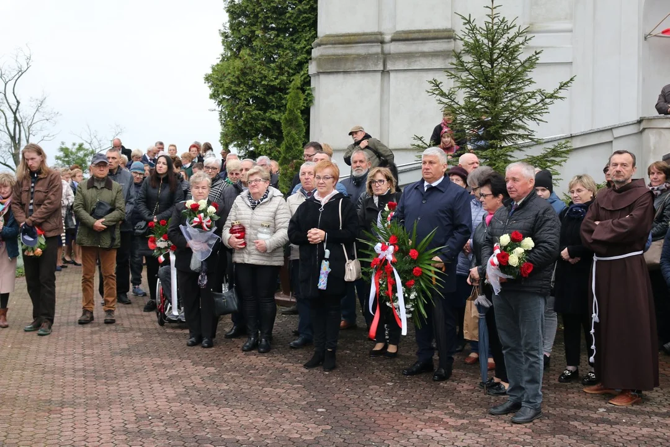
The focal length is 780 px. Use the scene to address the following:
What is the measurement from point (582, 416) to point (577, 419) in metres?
0.10

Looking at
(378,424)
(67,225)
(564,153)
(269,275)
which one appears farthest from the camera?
(67,225)

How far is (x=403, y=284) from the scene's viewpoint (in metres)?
7.88

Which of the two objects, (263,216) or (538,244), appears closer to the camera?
(538,244)

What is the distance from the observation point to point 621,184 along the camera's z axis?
703 cm

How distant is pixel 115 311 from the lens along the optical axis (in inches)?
471

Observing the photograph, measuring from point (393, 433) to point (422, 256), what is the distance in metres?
2.09

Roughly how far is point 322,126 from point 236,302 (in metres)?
9.00

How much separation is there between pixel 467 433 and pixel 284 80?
54.8 feet

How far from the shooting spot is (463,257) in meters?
8.80

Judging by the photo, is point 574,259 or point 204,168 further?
point 204,168

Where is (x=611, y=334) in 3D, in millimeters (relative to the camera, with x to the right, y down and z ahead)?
(2504, 1001, 7059)

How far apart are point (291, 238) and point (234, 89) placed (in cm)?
1412

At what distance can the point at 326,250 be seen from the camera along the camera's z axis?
8.38 meters

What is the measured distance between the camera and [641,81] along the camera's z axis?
16.2 m

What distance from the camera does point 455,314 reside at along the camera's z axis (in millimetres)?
8406

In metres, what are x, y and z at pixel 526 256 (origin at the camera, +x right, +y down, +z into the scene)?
(1.57, 0.27, 6.43)

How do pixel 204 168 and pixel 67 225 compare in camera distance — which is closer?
pixel 204 168

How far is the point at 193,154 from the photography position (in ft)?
61.6

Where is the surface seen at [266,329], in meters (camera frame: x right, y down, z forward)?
(-0.81, 1.25, 9.24)

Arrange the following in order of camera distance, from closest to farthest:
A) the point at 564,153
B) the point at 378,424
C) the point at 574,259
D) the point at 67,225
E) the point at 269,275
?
the point at 378,424
the point at 574,259
the point at 269,275
the point at 564,153
the point at 67,225

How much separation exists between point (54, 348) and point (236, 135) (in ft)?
45.0

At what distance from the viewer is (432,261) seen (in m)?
7.71
